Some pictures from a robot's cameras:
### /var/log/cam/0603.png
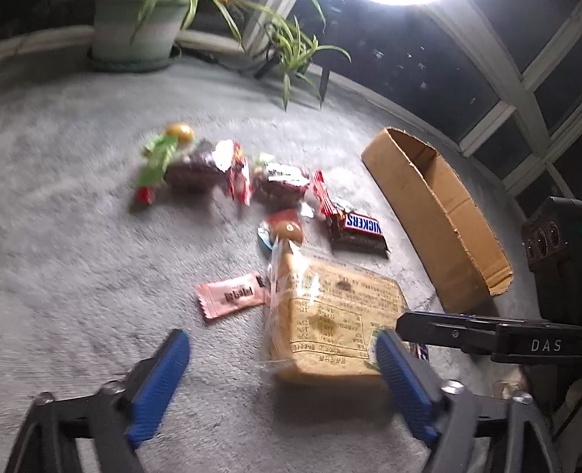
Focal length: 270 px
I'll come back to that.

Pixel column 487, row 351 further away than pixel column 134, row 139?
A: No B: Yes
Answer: A
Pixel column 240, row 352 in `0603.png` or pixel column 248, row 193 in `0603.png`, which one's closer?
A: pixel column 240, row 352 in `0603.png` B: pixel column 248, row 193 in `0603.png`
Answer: A
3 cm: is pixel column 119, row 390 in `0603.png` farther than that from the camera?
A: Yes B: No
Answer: A
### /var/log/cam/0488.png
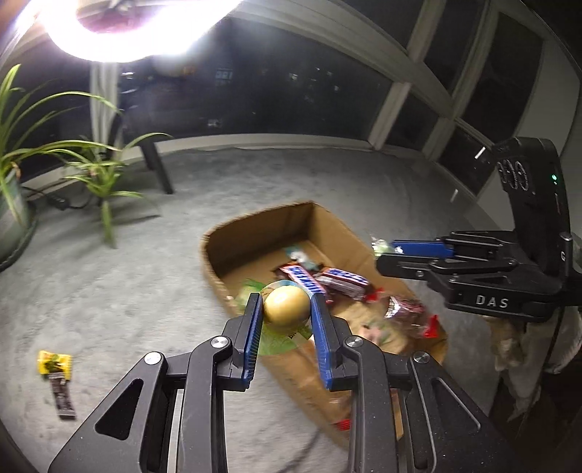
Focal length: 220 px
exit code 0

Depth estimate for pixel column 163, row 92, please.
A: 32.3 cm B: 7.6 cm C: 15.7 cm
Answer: A
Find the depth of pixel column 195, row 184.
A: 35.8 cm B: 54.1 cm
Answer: A
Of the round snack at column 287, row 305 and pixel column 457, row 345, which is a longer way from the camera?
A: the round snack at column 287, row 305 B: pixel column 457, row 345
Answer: B
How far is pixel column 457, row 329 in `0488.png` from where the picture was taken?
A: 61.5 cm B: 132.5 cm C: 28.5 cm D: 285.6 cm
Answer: C
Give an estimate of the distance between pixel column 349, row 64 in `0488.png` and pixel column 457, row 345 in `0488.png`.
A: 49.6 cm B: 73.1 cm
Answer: B
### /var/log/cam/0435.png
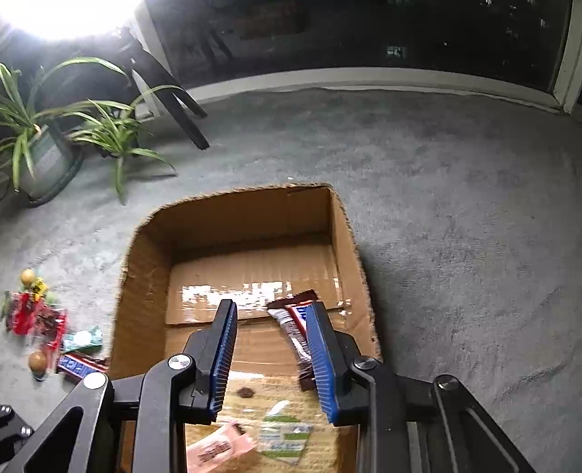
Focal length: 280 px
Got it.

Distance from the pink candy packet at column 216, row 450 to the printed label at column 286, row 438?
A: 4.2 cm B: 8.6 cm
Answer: A
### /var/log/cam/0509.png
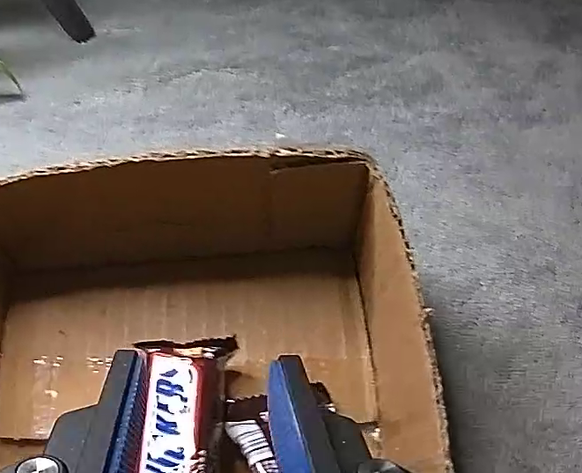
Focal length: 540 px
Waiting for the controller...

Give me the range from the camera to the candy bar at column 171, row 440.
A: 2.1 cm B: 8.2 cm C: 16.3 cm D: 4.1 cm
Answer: C
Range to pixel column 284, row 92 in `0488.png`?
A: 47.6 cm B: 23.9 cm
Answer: A
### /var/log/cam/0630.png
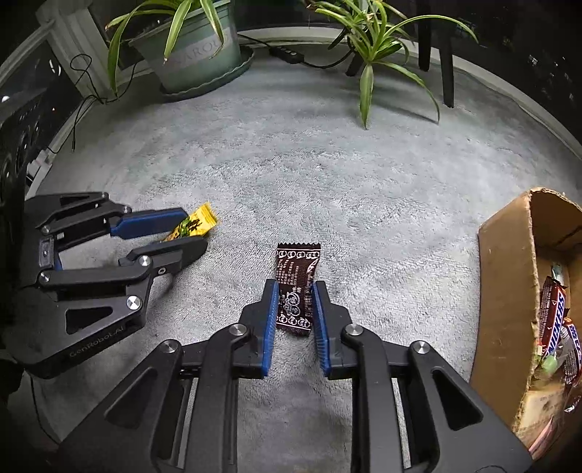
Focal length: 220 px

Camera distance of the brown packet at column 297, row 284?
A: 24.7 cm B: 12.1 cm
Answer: B
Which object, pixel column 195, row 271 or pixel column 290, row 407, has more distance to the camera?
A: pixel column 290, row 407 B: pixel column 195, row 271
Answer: B
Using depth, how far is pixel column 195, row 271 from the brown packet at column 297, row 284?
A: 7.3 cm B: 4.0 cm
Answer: A
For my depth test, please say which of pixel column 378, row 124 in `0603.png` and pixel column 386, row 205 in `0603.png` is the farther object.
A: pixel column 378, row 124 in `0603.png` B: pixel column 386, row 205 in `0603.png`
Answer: A
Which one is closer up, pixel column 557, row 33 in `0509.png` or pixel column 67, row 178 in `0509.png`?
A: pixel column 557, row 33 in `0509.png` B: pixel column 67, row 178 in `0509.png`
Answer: B
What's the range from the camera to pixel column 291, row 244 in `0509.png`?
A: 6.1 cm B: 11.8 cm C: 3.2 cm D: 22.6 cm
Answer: D
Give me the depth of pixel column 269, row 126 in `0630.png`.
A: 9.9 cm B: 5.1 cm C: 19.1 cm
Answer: C
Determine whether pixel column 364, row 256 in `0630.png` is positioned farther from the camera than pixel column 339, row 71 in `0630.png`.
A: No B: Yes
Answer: A
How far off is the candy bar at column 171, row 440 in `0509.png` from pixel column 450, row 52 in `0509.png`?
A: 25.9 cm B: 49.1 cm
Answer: A
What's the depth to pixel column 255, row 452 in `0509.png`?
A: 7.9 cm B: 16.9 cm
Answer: B
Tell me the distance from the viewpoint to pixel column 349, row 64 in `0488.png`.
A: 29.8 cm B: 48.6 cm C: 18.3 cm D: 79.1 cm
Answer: B
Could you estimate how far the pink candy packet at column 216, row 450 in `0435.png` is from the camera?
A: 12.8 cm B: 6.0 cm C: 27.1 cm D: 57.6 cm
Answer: A
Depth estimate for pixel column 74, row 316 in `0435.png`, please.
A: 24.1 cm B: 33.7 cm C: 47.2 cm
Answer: A
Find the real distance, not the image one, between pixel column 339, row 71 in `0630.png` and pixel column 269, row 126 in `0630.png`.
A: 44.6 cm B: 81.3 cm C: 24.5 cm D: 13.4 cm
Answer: D
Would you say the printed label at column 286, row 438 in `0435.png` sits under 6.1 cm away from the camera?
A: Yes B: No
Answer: B
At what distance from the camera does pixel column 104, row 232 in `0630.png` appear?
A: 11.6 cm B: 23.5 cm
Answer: A
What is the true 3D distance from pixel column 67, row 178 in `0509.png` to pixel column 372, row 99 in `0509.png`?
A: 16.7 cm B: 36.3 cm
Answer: A
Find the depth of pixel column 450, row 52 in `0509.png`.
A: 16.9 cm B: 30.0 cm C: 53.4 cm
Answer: B
